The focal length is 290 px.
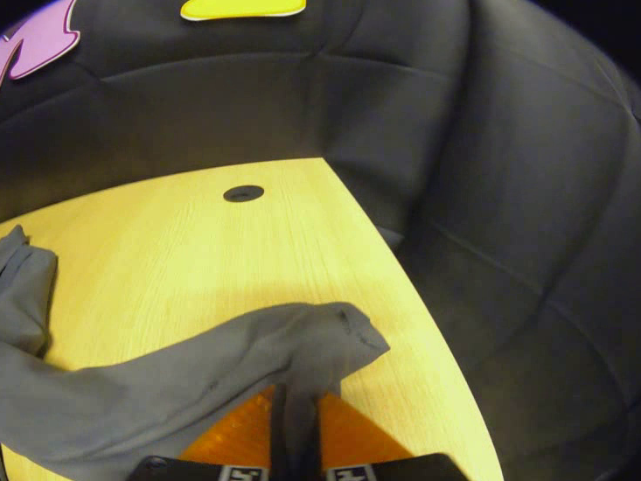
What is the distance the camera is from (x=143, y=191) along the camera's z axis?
1.202ft

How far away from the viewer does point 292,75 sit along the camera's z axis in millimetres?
348

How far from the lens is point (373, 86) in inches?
14.90

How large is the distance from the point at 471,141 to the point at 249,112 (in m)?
0.330

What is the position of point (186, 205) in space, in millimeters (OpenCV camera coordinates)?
(-164, -53, 320)

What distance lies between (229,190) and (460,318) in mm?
416

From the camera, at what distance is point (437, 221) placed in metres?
0.429

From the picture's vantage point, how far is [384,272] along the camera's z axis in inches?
9.00

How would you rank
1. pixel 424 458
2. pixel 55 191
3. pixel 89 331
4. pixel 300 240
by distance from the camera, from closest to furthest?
pixel 424 458 → pixel 89 331 → pixel 300 240 → pixel 55 191

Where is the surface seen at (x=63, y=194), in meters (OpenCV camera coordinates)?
(-0.482, -0.124, 0.362)

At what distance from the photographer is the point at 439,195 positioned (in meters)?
0.421

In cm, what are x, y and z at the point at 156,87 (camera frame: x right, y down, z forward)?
(-22.3, -26.3, 29.8)

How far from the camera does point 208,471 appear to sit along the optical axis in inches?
1.98

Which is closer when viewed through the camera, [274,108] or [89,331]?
[89,331]

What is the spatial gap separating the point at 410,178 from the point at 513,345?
0.348m

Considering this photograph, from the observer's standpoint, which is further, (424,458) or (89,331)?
(89,331)

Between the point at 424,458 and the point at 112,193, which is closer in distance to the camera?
the point at 424,458

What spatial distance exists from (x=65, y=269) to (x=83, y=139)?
0.266 metres

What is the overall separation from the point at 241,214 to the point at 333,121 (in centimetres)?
25.4

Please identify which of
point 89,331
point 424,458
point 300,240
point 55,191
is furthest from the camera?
point 55,191

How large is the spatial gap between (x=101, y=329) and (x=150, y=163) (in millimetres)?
350

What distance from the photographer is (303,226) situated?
285 millimetres

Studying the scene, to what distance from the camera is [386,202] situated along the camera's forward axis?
0.503 m
